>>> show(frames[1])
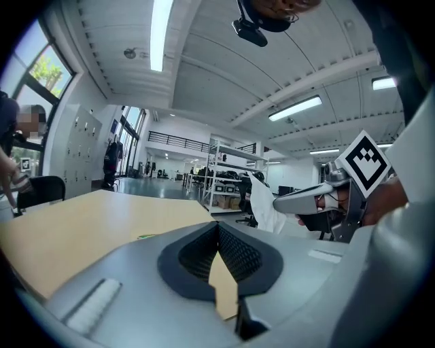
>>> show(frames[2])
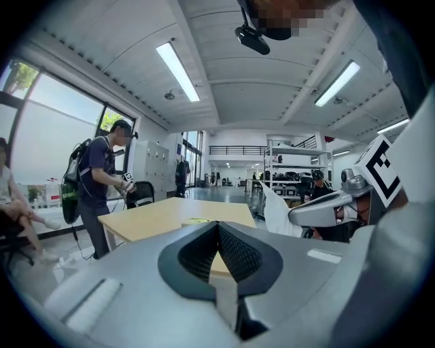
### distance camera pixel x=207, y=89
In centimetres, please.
It's 157 cm away.

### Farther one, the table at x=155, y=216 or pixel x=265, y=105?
Pixel x=265, y=105 is more distant.

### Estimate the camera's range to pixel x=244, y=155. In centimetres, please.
Somewhere near 486 cm.

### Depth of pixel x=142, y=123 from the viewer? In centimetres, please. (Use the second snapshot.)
Around 217 cm.

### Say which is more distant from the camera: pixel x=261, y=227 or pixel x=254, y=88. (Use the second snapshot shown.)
My answer is pixel x=261, y=227.

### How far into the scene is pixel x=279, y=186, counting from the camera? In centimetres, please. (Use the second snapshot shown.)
Somewhere near 228 cm.

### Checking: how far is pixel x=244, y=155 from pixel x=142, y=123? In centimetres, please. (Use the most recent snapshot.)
About 428 cm apart.

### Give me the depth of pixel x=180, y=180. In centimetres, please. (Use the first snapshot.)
Its depth is about 500 cm.

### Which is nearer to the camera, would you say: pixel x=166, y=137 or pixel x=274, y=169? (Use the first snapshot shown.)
That's pixel x=166, y=137.

